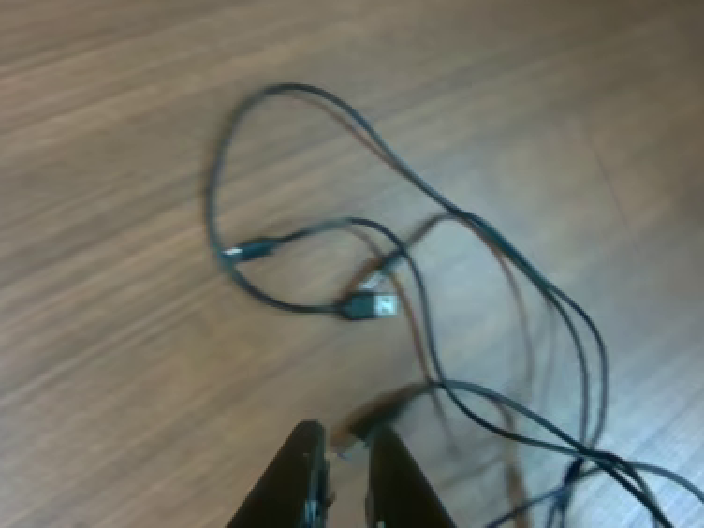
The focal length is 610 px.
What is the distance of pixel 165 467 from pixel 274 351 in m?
0.075

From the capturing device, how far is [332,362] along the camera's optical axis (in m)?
0.332

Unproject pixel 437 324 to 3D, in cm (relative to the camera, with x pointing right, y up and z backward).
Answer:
(5.1, -3.6, -36.4)

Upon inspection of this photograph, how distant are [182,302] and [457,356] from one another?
165 millimetres

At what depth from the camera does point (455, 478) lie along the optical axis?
1.158 ft

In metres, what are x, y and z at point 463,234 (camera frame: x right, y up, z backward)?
(0.070, 0.019, -0.383)

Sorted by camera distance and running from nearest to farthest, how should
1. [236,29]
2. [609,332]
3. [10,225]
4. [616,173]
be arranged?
[10,225] < [236,29] < [609,332] < [616,173]

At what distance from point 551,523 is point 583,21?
1.194 feet

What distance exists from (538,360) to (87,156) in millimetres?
291

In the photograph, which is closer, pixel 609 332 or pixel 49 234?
pixel 49 234

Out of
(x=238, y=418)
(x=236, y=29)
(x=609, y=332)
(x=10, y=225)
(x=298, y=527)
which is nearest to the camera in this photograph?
(x=298, y=527)

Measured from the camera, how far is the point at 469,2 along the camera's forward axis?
41.7 centimetres

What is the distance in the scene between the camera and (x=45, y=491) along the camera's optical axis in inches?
10.52

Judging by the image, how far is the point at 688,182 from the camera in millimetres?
485

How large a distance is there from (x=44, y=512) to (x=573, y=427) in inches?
12.02

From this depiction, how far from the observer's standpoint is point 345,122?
36.0 cm

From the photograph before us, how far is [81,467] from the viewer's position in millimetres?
274

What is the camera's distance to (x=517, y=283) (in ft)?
1.294

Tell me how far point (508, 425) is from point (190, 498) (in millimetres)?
191

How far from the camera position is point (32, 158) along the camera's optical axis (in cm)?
28.5

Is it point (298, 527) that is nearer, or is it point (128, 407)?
point (298, 527)

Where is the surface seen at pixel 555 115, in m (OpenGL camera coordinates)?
(0.147, 0.108, -0.434)

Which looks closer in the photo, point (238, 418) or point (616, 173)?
point (238, 418)
